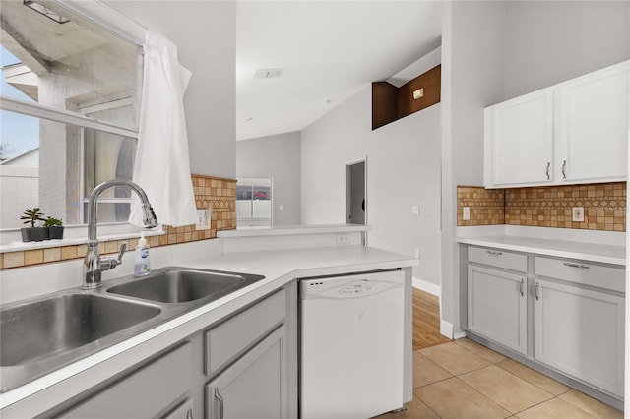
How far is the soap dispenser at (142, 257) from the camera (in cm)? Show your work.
Opposite edges: (142, 232), (142, 276)
Physical span ≈ 18.7 cm
Span in the image = 276 − 232 = 44 px
Focal length ≈ 310 px
Depth = focal length × physical span ÷ span in the image = 310 × 18.7 ÷ 44 = 131.8 cm
